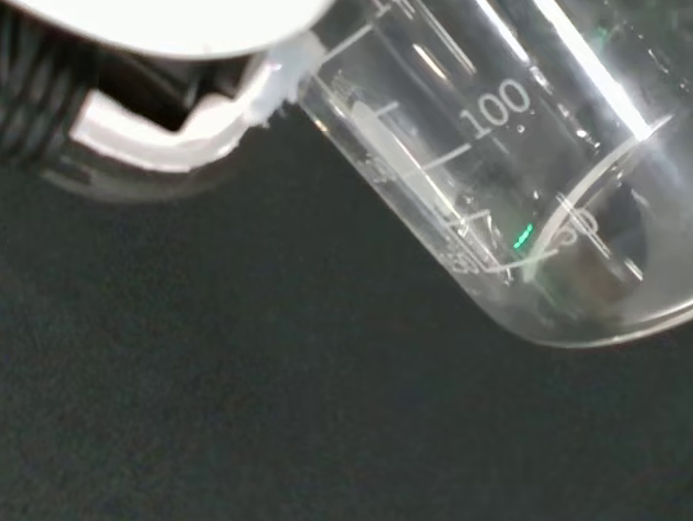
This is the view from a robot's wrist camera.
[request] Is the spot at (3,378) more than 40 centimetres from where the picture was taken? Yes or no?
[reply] No.
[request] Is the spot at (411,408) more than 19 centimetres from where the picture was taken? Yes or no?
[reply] Yes.
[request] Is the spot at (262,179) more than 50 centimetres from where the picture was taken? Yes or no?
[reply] No.
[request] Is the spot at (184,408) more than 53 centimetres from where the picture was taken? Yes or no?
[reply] No.
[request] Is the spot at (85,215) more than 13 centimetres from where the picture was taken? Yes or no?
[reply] Yes.
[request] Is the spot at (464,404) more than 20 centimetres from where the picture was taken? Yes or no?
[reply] Yes.
